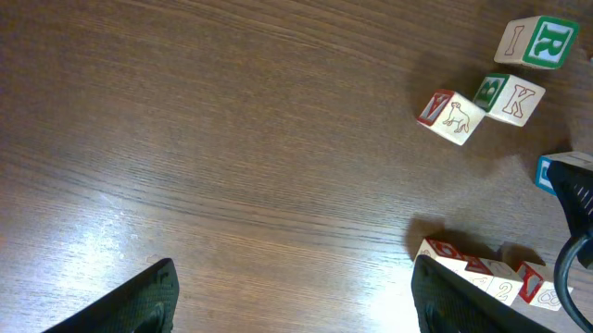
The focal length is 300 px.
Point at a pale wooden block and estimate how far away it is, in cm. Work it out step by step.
Location: (451, 116)
Edge pixels: (429, 102), (473, 130)
Span in pixels = sqrt((473 - 429)^2 + (130 - 102)^2) = 52 px
Physical span ≈ 3.8 cm
Distance = focal length * physical span / span in pixels = 300 * 3.8 / 52 = 21.9 cm
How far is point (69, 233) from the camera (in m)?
0.276
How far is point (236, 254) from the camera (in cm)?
28.8
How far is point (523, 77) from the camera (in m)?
0.241
